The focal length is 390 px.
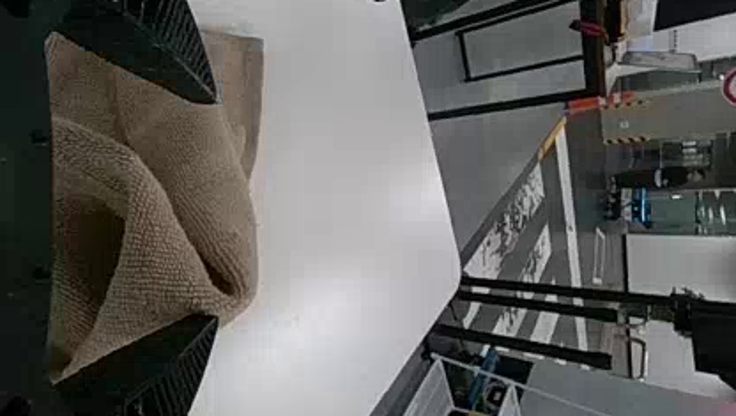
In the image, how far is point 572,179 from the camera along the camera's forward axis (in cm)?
528.8

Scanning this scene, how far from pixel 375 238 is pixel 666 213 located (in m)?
9.07

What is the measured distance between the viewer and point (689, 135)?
240.68 inches

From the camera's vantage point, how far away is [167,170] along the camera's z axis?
23.6 centimetres

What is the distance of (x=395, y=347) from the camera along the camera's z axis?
51.6 cm

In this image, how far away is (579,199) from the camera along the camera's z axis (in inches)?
220.80

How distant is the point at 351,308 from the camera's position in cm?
45.2

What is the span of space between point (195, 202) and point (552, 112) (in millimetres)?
4949

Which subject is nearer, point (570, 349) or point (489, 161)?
point (570, 349)

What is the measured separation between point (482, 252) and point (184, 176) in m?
2.79

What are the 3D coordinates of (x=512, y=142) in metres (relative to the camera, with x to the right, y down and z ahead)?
(1.275, -0.581, 3.371)

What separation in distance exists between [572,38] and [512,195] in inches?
108.88

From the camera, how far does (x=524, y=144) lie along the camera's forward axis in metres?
3.64

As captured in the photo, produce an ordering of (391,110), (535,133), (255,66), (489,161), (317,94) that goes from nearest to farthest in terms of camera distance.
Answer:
(255,66) < (317,94) < (391,110) < (489,161) < (535,133)

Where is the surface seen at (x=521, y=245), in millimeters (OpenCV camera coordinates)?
(1424, 345, 3551)

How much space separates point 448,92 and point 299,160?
2.21 meters

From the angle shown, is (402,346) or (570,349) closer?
(402,346)

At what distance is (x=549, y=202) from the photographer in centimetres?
434.6

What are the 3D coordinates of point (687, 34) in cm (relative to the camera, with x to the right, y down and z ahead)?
(479.5, -260.7, 563.8)

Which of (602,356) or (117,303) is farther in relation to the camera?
(602,356)

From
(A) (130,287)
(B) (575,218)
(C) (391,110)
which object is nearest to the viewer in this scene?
(A) (130,287)

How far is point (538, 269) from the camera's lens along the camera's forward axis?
398.3 centimetres

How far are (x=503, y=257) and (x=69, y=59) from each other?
10.732ft
